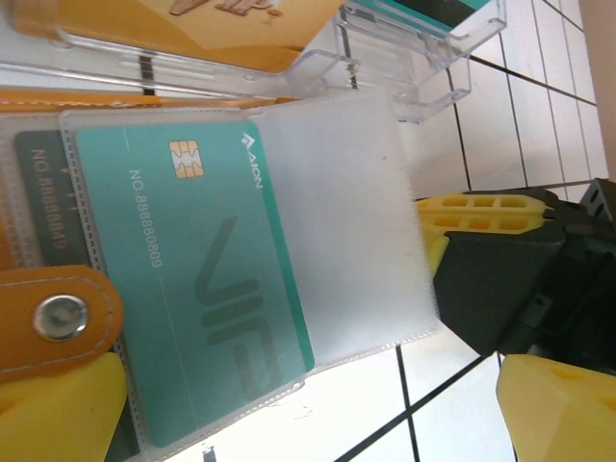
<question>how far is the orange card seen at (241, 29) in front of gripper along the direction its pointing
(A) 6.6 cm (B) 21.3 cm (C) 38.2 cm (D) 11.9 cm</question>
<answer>A</answer>
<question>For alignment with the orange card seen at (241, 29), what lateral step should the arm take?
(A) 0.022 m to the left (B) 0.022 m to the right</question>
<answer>A</answer>
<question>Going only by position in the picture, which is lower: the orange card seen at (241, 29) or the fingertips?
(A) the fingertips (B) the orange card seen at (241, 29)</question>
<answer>A</answer>
